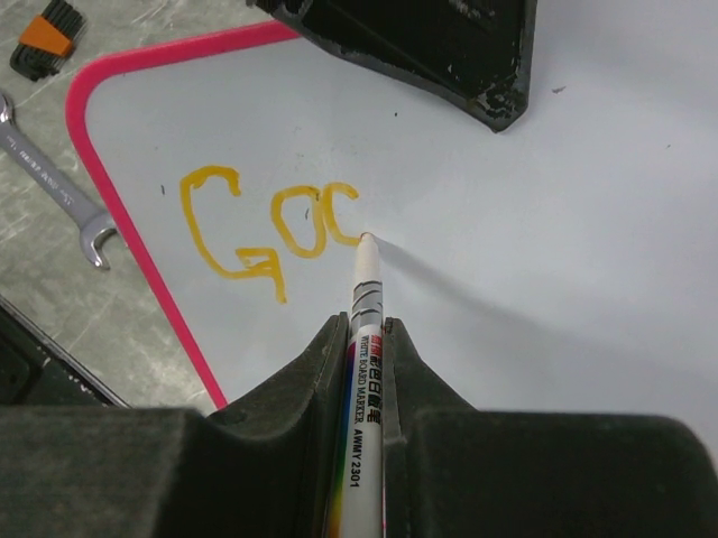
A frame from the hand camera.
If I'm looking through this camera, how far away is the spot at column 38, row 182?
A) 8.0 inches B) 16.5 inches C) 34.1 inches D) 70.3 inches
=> B
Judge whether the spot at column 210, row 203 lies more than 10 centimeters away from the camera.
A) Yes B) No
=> A
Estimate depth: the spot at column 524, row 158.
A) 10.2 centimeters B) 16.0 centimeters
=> B
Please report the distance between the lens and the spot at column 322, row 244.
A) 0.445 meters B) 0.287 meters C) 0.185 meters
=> C
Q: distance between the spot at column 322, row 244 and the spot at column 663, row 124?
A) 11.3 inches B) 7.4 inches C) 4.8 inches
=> C
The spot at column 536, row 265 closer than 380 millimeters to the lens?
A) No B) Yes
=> B
